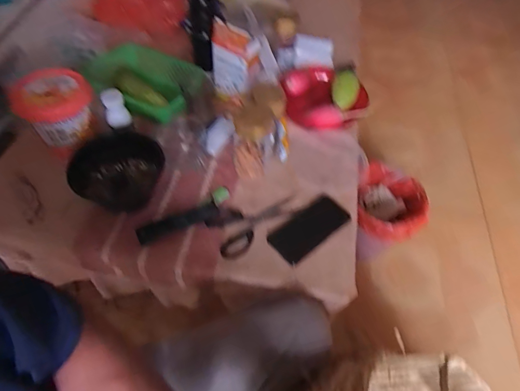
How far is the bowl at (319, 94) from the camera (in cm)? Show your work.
Edge pixels: (286, 97), (368, 97)
Real span parallel to the image plane ≈ 20.3 cm
Span in the image = 368 − 286 = 82 px
Focal length ≈ 350 px
Depth = focal length × real span / span in the image = 350 × 20.3 / 82 = 86.6 cm
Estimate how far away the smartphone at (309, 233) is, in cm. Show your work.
Edge pixels: (278, 253), (338, 203)
Real span parallel to the image plane ≈ 15.1 cm
Span in the image = √((338 − 278)² + (253 − 203)²) = 78 px
Depth = focal length × real span / span in the image = 350 × 15.1 / 78 = 67.8 cm
